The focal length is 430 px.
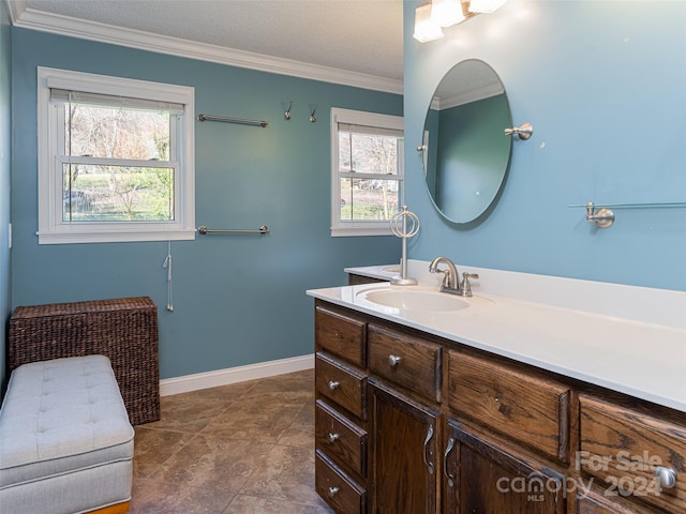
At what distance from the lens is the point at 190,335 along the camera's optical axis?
124 inches

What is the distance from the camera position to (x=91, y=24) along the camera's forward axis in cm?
268

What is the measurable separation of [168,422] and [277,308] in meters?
1.15

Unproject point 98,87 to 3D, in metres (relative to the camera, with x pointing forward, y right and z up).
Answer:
(2.78, -1.57, 1.09)

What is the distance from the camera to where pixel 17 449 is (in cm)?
145

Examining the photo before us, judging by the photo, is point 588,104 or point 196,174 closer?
point 588,104

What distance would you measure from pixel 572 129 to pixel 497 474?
1083mm

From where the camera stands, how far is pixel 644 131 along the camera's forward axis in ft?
4.00

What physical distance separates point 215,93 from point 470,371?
2.84 meters

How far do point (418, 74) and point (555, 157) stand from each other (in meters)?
0.94

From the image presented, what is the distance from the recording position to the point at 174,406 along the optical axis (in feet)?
9.48

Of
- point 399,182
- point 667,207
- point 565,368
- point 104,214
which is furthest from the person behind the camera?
point 399,182

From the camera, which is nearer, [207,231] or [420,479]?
[420,479]

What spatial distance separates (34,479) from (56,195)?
6.05 ft

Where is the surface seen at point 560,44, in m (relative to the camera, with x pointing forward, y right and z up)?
(1.45, 0.73, 0.71)

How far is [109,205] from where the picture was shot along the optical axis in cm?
292

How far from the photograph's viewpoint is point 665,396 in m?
0.69

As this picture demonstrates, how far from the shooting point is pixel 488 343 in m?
1.02

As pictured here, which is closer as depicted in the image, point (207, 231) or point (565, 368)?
point (565, 368)

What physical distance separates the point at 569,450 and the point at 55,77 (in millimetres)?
3209

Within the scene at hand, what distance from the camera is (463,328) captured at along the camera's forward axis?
1167 mm

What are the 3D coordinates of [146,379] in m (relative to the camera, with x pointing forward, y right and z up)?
(2.65, -1.21, -0.75)

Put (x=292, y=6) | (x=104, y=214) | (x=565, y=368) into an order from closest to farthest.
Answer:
(x=565, y=368)
(x=292, y=6)
(x=104, y=214)
